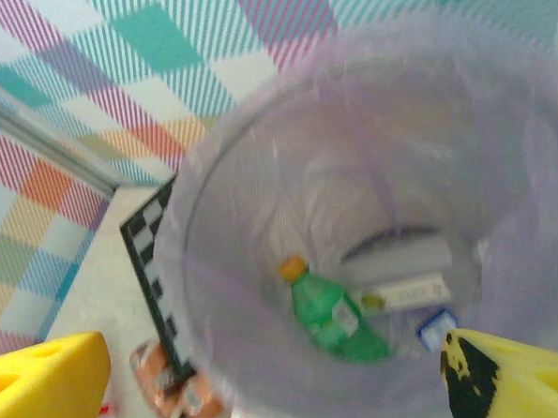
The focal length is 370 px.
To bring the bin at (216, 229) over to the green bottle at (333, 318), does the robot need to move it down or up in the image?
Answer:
down
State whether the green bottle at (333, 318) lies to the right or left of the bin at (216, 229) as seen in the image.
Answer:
right
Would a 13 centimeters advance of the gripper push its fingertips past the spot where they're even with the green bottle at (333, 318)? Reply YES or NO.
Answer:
NO
